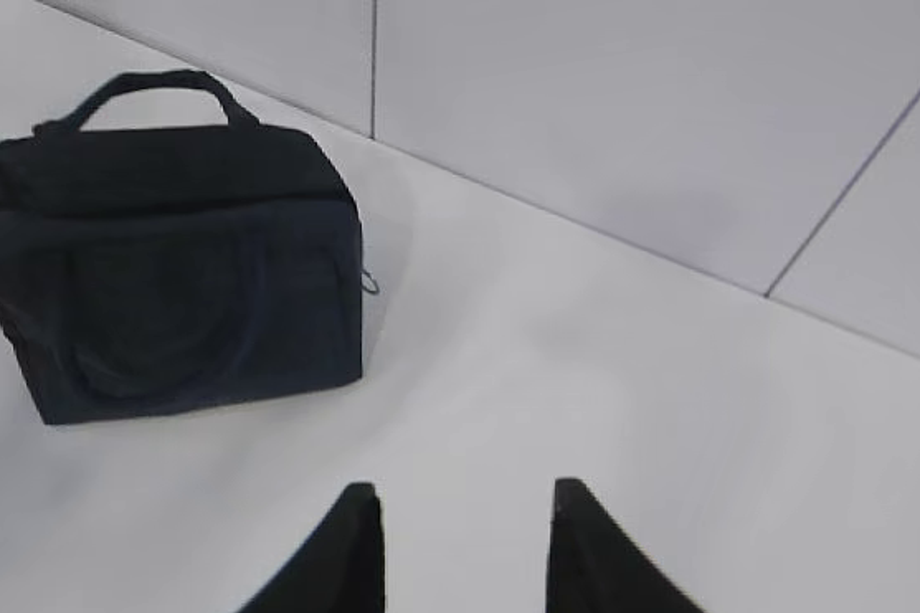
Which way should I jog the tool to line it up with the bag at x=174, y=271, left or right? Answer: left
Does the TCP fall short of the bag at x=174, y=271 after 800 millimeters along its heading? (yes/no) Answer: No
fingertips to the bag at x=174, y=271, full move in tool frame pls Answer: Left by 170 millimeters / down by 81 millimeters / forward by 387 millimeters
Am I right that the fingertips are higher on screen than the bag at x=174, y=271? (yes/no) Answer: No
